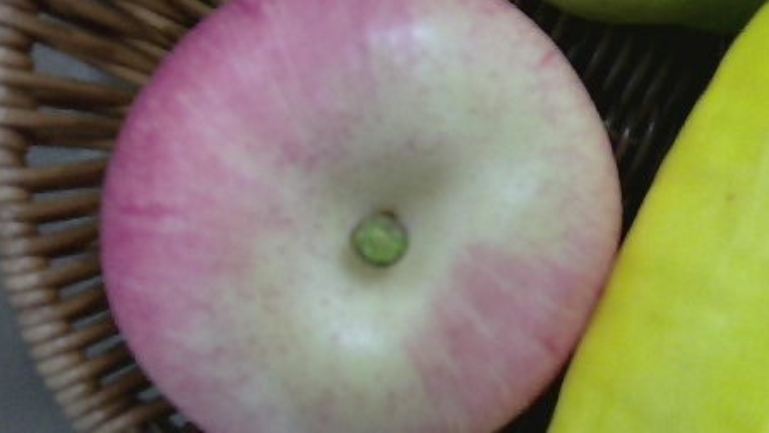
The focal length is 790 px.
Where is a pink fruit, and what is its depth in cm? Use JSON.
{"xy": [360, 223], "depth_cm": 11.6}
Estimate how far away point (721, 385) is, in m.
0.119
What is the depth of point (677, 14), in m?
0.160
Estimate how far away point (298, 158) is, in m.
0.116
